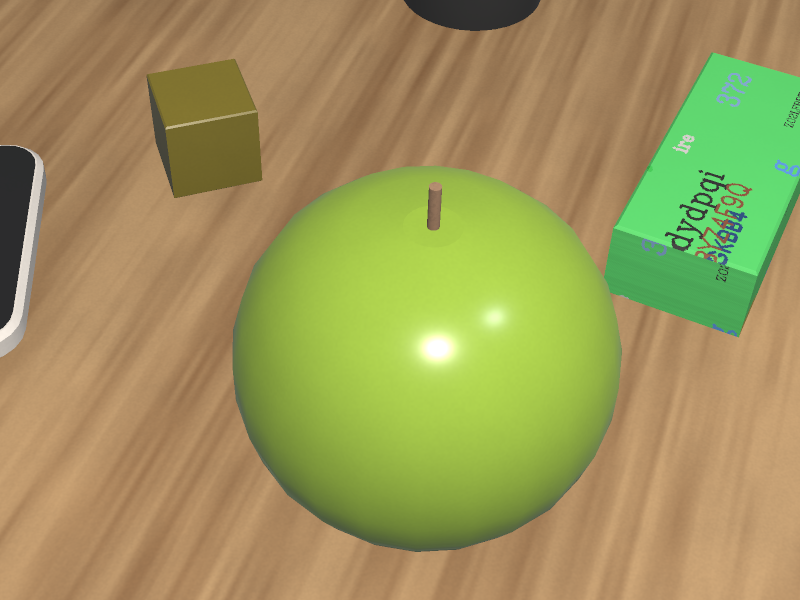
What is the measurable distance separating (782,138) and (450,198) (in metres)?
0.14

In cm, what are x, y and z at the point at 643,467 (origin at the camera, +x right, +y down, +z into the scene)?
(5.7, 3.9, 31.3)

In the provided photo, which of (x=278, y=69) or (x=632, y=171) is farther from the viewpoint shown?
(x=278, y=69)

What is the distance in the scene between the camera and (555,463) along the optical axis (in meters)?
0.26

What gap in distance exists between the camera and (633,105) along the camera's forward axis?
40.9cm

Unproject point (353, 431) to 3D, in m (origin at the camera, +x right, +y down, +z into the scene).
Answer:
(-0.009, 0.025, 0.249)

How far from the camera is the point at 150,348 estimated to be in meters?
0.34

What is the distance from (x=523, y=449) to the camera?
9.91 inches

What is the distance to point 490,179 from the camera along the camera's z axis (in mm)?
277

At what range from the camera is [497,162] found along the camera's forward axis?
15.29 inches

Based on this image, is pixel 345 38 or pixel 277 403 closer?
pixel 277 403

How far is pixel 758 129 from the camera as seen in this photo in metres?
0.36

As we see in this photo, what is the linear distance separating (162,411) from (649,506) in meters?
0.12

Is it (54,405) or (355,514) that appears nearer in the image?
(355,514)

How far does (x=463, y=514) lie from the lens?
0.26 metres

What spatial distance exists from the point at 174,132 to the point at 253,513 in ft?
0.37

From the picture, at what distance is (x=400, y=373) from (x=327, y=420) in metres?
0.02
